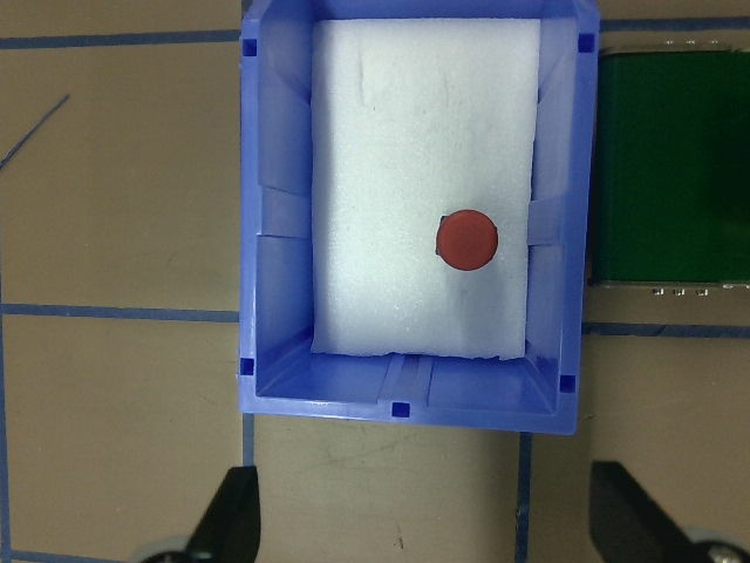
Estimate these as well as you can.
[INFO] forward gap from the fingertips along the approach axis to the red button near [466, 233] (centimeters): 18.7
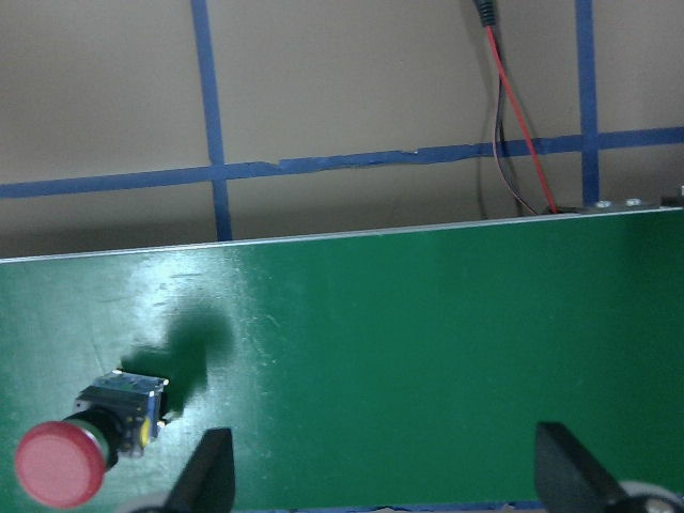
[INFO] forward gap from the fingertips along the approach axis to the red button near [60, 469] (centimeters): 6.6
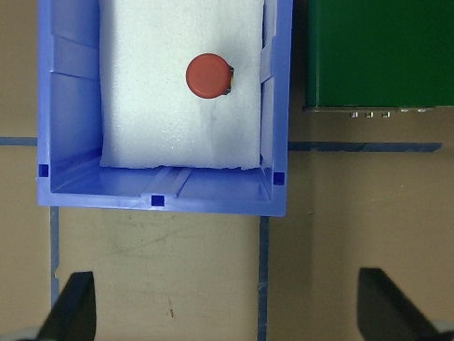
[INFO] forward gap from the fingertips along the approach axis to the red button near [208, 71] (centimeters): 21.3
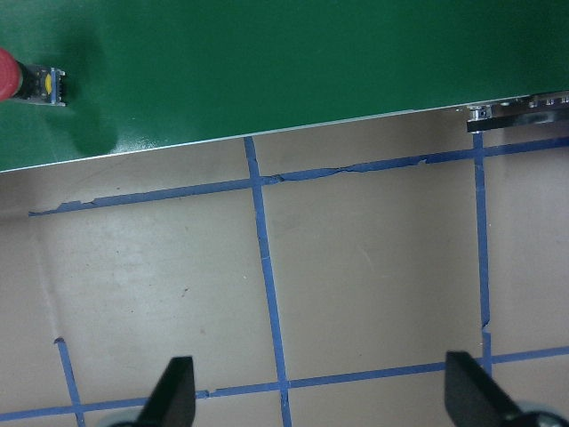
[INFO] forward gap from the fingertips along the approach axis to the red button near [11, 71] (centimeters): 14.8
